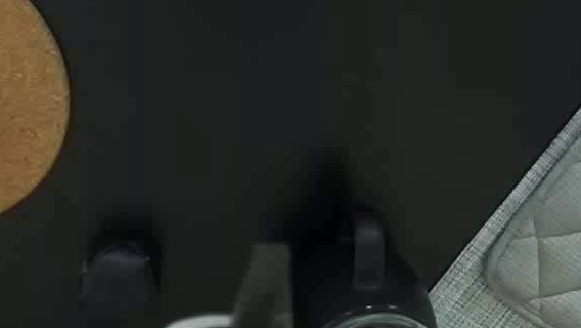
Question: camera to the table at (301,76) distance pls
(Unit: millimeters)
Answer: 506

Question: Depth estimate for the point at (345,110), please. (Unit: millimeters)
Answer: 517

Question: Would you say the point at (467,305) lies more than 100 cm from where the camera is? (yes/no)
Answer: No.

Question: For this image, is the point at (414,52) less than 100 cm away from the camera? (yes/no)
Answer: Yes.

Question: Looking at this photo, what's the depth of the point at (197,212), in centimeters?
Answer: 53.2

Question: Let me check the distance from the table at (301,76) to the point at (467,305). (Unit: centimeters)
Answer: 23.1

